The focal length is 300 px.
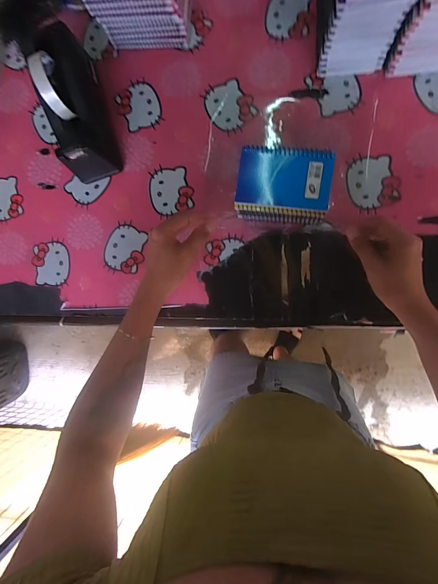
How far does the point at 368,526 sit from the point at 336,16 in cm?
52.5

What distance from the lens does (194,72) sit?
0.51 metres

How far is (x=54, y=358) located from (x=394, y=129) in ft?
5.51

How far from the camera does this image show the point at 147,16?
0.46 m

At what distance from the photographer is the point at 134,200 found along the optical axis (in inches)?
20.66

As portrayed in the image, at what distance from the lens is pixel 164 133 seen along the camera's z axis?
52.0cm

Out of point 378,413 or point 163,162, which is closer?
point 163,162

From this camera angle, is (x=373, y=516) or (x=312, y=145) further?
(x=312, y=145)

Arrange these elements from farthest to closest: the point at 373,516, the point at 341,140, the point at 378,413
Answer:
the point at 378,413
the point at 341,140
the point at 373,516

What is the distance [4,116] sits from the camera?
0.57 meters

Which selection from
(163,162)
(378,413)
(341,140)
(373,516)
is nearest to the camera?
(373,516)

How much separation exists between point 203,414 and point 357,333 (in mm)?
986

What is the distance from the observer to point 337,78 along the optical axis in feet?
1.56

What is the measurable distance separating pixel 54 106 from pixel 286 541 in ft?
1.87

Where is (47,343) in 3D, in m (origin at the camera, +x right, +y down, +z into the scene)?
(-0.880, 0.265, 1.561)

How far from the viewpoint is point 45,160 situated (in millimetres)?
555

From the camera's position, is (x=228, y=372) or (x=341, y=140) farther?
(x=228, y=372)

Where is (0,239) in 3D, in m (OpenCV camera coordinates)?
(-0.408, -0.098, 0.566)

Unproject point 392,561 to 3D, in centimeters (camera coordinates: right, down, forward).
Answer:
(10.1, 15.6, 17.6)

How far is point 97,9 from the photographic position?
453 mm

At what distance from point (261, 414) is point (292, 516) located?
16.7 cm

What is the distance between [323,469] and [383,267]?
0.24 m

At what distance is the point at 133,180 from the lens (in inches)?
20.72
